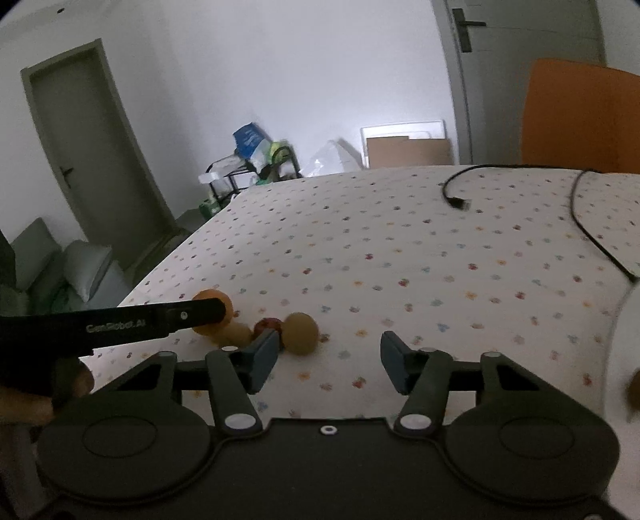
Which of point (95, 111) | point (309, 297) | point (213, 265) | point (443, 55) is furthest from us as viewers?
point (95, 111)

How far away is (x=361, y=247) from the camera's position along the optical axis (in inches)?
10.71

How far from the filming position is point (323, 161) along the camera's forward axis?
150.5 cm

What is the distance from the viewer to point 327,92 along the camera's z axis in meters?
1.450

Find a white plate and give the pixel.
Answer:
(624,352)

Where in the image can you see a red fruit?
(268, 324)

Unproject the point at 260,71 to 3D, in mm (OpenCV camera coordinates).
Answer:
(-415, -1161, 1478)

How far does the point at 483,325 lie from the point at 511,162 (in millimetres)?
1499

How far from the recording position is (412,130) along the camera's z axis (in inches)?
55.37

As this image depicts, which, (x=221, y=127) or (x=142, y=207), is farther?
(x=142, y=207)

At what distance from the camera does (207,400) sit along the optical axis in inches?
7.01

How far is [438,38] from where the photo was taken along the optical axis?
41.22 inches

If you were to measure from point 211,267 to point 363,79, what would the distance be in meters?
1.439

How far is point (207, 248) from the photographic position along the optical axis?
36.1 cm

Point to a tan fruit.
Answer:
[300, 328]

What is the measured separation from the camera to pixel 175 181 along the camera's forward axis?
228.7 cm

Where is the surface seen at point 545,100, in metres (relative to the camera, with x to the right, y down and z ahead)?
(0.377, -0.291, 0.361)

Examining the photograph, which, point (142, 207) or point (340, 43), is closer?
point (340, 43)

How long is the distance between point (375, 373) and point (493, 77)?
1499mm

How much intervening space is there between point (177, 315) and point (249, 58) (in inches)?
72.78
